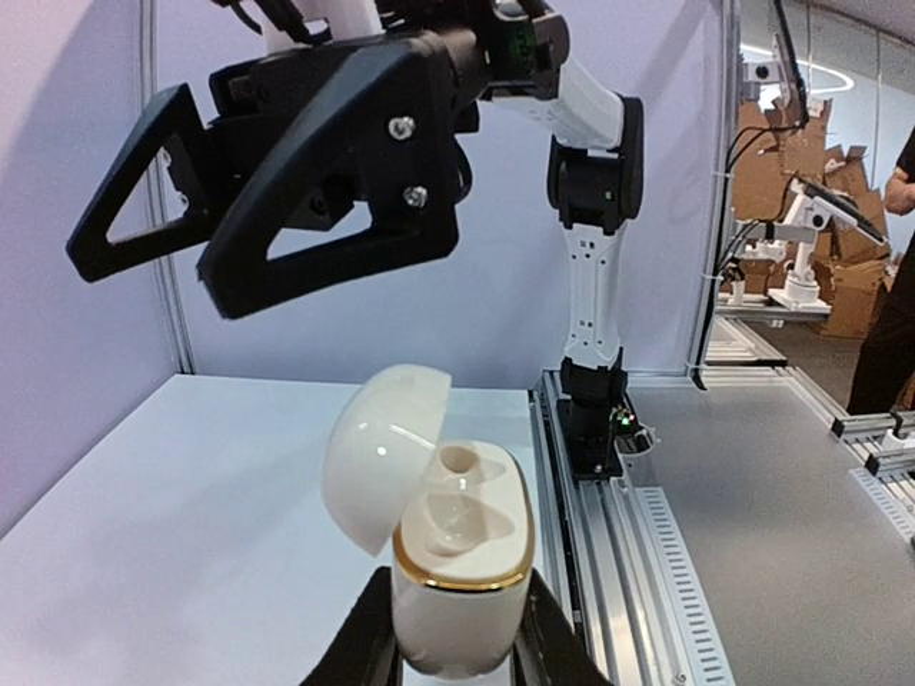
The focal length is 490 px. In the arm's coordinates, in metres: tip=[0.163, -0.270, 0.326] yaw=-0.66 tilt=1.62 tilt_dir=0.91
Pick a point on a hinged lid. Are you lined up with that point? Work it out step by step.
Hinged lid: at (382, 443)
Going straight down, the gripper lands at: (454, 587)
Gap right in the image ≈ -0.012 m
Gap up in the image ≈ -0.003 m
Image right, in the arm's axes = (cos(yaw), sin(yaw)) = (cos(-0.66), sin(-0.66)) = (0.790, -0.613)
Image up, in the arm's axes = (-sin(yaw), cos(yaw)) = (0.613, 0.790)
Move = gap right · image right + gap up · image up = -0.012 · (0.790, -0.613) + (-0.003) · (0.613, 0.790) = (-0.011, 0.005) m
Target = tip + move = (0.163, -0.270) + (-0.011, 0.005) = (0.152, -0.265) m
Length of the move = √((-0.011)² + 0.005²) = 0.012 m
Lined up (within 0.02 m)? 0.012 < 0.02, so yes
